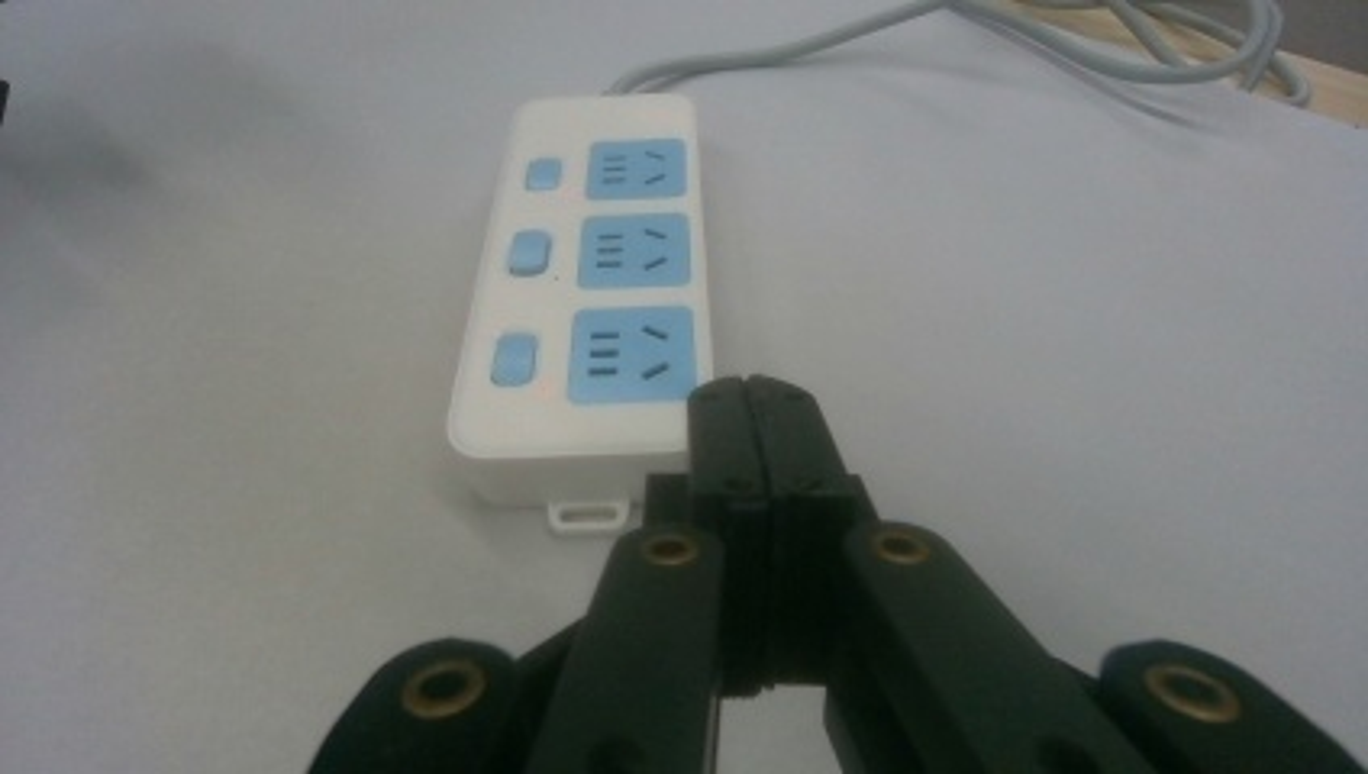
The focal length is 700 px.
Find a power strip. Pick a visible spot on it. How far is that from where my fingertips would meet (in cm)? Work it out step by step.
Where the fingertips would meet: pixel (738, 427), depth ~ 11.2 cm
Power strip: pixel (588, 291), depth ~ 21.0 cm
Ahead = object depth - fingertip depth = 21.0 - 11.2 = 9.8 cm
Right of the fingertips ~ -3.7 cm
Down from the fingertips ~ -3.5 cm
Distance = sqrt(ahead**2 + right**2 + down**2) = sqrt(9.8**2 + (-3.7)**2 + (-3.5)**2) = 11.0 cm
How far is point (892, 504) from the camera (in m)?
0.200
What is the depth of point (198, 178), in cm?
29.6
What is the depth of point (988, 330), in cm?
23.8
